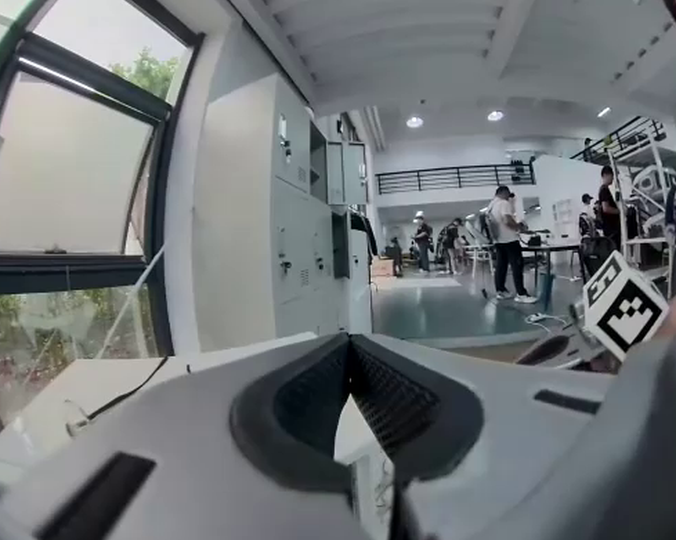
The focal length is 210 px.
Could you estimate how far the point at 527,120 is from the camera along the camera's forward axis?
345.9 cm

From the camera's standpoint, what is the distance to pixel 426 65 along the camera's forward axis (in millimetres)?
1295

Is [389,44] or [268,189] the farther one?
[389,44]

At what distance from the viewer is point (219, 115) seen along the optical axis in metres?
0.674

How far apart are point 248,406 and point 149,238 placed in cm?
114.7

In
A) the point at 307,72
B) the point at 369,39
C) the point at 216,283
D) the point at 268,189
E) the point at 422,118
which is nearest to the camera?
the point at 268,189

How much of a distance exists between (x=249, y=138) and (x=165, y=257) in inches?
27.42

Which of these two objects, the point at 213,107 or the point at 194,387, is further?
the point at 213,107

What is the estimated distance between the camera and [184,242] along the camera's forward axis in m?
0.782

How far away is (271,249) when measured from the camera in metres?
0.648

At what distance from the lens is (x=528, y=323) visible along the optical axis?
1670mm

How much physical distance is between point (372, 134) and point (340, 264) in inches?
211.46

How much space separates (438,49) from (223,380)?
237.8 cm

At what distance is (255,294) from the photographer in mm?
681

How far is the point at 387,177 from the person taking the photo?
5186mm

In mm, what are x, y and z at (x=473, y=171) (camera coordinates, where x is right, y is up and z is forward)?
(3592, 2473, 4462)

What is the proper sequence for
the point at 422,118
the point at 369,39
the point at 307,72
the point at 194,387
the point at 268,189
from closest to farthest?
1. the point at 194,387
2. the point at 268,189
3. the point at 369,39
4. the point at 307,72
5. the point at 422,118

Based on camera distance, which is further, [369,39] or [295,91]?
[295,91]

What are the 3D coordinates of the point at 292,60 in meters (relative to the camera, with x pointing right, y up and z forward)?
(-0.407, 1.724, 1.183)

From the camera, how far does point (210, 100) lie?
0.710 metres

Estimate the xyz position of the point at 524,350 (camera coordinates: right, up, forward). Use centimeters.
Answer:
(155.2, -75.0, 139.3)

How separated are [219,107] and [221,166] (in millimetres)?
318

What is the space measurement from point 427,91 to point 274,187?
6.362ft
